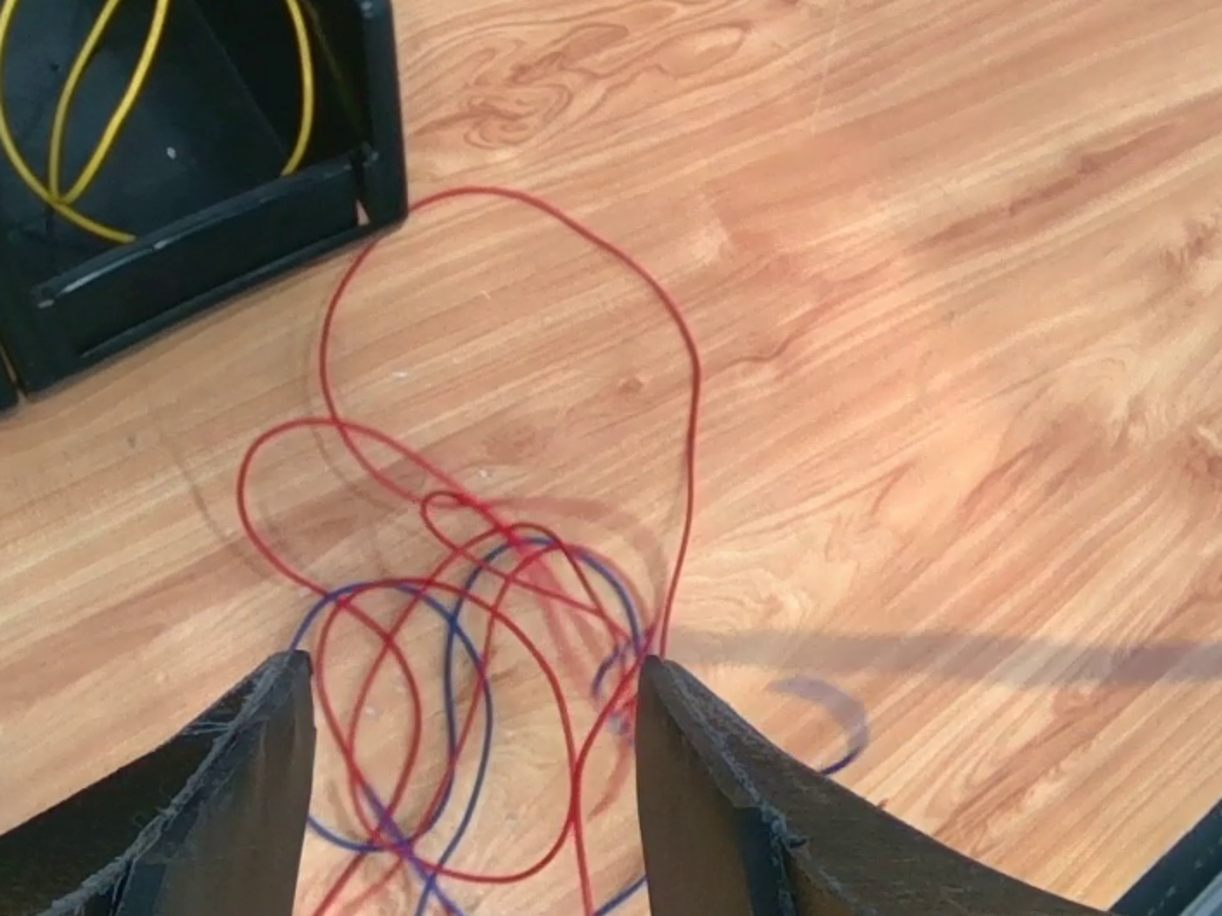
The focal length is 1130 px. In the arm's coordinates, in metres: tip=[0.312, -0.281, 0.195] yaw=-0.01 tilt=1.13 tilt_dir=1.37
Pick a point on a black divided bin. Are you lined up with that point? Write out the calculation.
Black divided bin: at (229, 222)
Spot straight below the gripper: (243, 746)
Offset right in the image ~ -0.018 m
Offset up in the image ~ 0.131 m
Image right, in the arm's axes = (cos(yaw), sin(yaw)) = (cos(-0.01), sin(-0.01)) = (1.000, -0.010)
Image up, in the arm's axes = (-sin(yaw), cos(yaw)) = (0.010, 1.000)
Move = offset right * image right + offset up * image up = -0.018 * (1.000, -0.010) + 0.131 * (0.010, 1.000) = (-0.017, 0.131) m
Target = tip + move = (0.312, -0.281) + (-0.017, 0.131) = (0.295, -0.150) m
Length of the move = sqrt((-0.017)**2 + 0.131**2) = 0.132 m
Lined up (within 0.02 m)? 0.132 >= 0.02, so no
